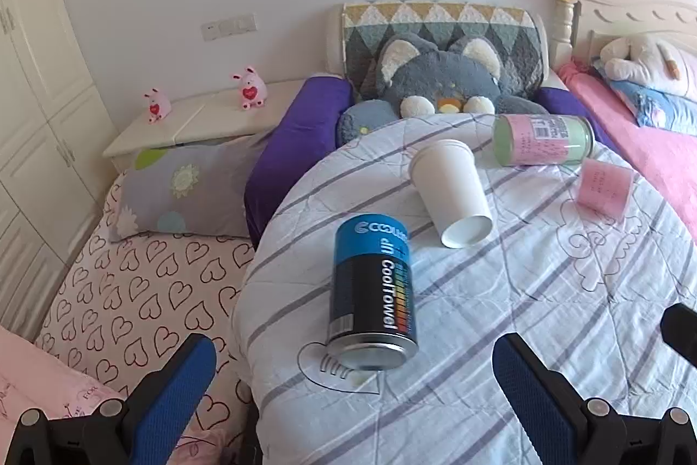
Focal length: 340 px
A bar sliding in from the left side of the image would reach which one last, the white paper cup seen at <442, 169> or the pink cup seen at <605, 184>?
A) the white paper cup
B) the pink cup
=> B) the pink cup
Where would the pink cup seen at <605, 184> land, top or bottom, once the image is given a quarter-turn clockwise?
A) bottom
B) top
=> A) bottom
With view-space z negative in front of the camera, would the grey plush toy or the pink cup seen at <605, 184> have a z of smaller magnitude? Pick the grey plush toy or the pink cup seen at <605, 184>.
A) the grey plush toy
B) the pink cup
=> B) the pink cup
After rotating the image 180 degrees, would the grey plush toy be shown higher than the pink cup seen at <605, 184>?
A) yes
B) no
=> B) no
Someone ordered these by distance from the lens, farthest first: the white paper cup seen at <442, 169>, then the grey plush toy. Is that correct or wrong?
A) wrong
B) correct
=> A) wrong
